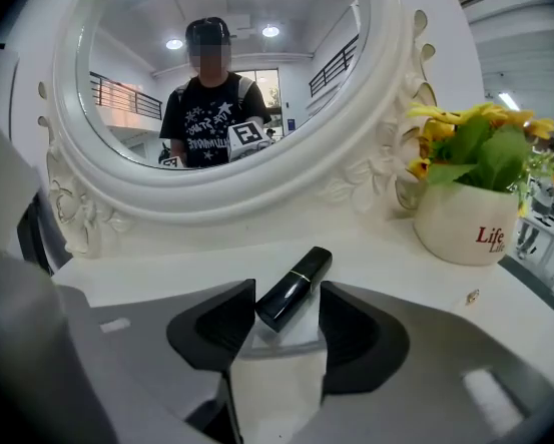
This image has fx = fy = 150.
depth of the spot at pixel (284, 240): 7 in
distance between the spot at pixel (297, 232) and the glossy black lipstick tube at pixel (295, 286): 3 in
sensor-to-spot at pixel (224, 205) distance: 6 in
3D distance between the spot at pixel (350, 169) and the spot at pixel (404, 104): 4 in
